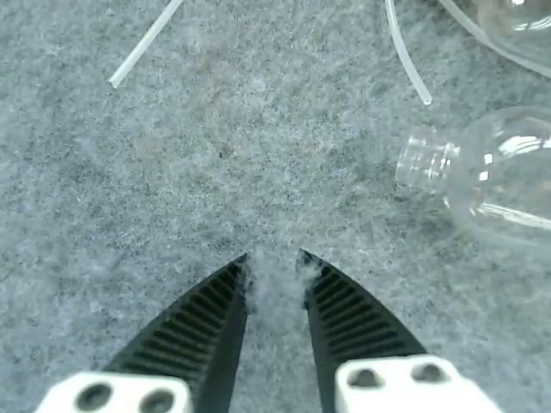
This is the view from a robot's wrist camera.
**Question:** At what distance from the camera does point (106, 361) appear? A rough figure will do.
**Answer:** 15 centimeters.

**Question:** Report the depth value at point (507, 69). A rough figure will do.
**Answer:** 14 centimeters.

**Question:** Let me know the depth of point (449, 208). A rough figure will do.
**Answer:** 13 centimeters.

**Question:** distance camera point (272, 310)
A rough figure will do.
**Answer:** 14 centimeters.

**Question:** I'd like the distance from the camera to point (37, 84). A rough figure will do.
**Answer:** 17 centimeters.

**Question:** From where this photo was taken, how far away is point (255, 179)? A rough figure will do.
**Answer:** 15 centimeters.

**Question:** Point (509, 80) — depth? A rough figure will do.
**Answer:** 14 centimeters.

